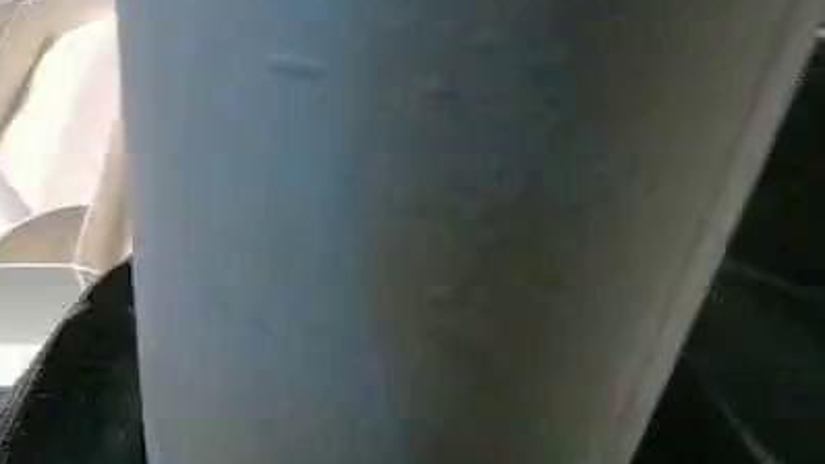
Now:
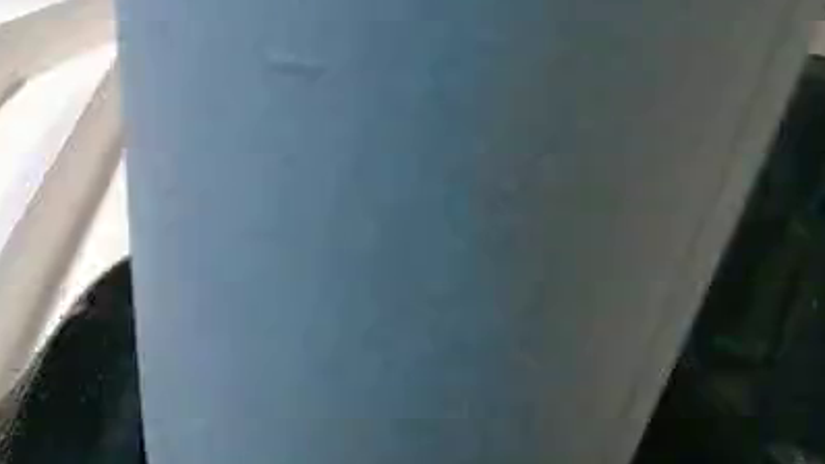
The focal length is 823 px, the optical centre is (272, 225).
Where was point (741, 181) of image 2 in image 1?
on the gripper
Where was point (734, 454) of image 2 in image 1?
on the gripper
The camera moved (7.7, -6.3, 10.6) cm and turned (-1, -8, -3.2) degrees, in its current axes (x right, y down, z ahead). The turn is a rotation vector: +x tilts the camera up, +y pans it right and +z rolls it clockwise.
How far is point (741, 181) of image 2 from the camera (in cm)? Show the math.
In image 1: it moves with the camera, so can't triangulate
Estimated depth: about 5.5 cm
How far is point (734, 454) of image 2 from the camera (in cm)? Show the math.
In image 1: it moves with the camera, so can't triangulate
Estimated depth: about 6.8 cm
